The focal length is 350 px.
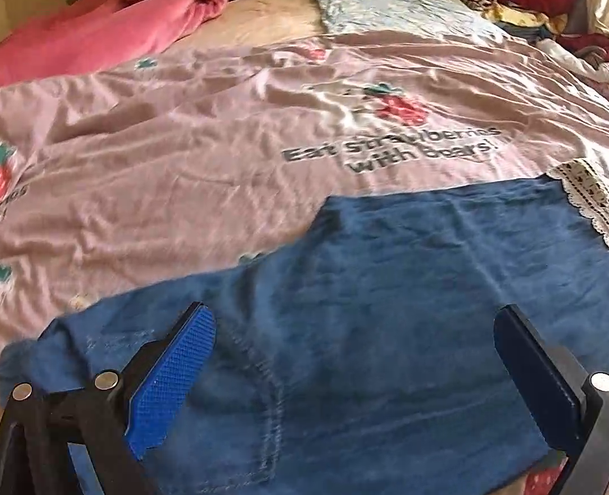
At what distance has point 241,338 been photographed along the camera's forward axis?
202mm

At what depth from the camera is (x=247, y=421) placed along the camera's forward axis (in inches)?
6.91

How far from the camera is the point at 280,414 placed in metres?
0.18

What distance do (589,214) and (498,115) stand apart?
205 millimetres

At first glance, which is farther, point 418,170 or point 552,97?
point 552,97

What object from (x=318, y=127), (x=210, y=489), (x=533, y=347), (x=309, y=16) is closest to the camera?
(x=533, y=347)

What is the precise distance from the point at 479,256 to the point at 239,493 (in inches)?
8.72

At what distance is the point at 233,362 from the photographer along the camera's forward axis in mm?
193

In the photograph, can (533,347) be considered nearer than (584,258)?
Yes

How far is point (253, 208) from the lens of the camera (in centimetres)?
29.4

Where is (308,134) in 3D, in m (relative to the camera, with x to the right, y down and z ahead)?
(0.002, -0.121, 0.362)

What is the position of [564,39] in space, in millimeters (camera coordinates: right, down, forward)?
(1299, -1047, 1163)

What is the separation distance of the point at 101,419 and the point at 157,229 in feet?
0.81

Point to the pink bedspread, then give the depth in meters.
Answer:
(159, 190), 0.313 meters

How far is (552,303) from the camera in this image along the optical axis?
0.20 m

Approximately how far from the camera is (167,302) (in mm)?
212

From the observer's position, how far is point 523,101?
1.288ft

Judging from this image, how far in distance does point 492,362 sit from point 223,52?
608 mm

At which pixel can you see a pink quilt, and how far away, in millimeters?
(131, 14), 612 millimeters
